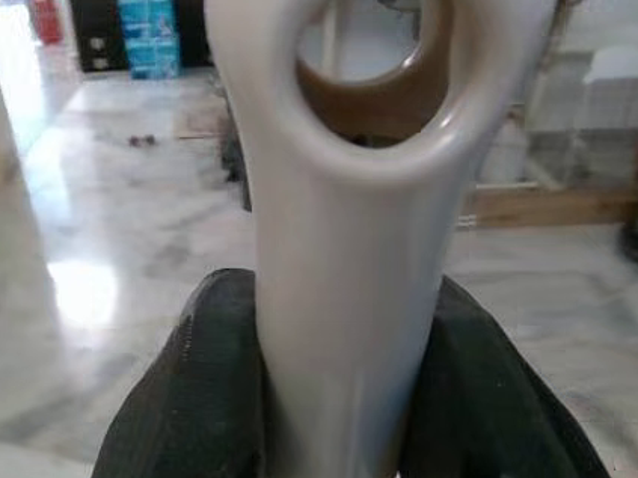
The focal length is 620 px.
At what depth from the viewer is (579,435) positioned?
72 mm

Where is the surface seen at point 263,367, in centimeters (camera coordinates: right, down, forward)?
(-0.6, 1.5, 7.1)

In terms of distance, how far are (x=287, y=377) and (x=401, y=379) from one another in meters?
0.014

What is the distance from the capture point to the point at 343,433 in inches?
2.95

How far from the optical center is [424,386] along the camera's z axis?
78mm

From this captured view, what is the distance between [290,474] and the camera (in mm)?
79

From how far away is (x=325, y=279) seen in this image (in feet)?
0.207

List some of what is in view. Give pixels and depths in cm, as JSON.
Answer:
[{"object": "white handle", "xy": [352, 270], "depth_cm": 6.2}]

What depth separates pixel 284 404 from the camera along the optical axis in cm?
7.3

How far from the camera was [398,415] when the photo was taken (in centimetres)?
7.8

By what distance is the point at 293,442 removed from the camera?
0.248 ft

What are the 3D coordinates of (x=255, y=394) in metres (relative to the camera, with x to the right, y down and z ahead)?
(-0.007, 0.017, 0.065)
